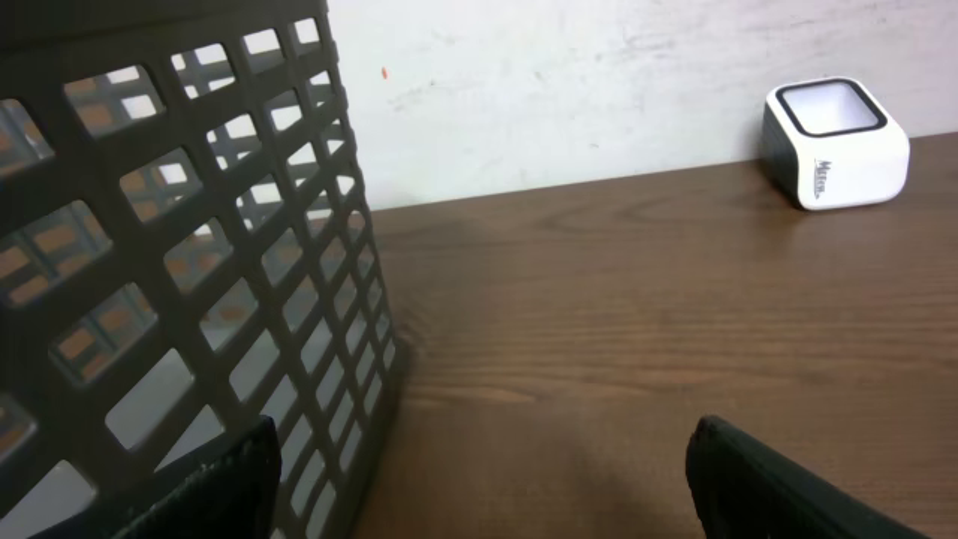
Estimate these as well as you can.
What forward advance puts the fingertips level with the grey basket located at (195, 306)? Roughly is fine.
5 centimetres
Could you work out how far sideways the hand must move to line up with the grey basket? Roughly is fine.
left by 8 centimetres
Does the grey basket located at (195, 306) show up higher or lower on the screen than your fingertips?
higher
